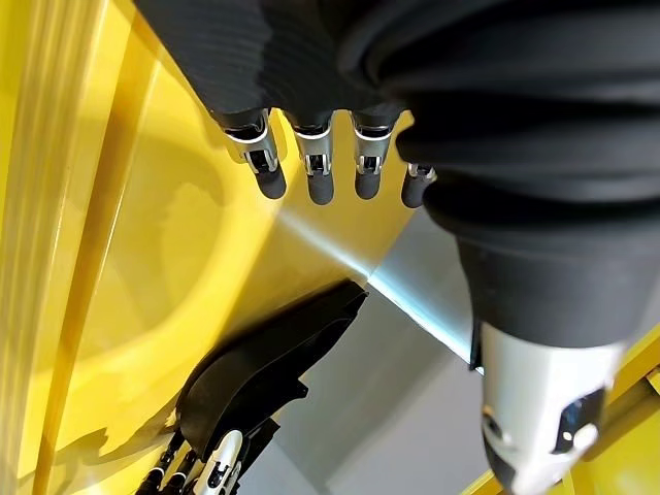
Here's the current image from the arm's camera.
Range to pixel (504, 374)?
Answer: 67 mm or so.
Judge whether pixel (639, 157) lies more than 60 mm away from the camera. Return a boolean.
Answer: False
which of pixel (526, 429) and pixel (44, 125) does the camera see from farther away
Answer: Pixel (44, 125), it's more distant.
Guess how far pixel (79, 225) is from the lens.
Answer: It's 127 mm away.
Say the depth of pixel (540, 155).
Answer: It's 44 mm away.
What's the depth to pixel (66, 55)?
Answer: It's 100 mm away.
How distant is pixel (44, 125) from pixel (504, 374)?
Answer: 159 mm
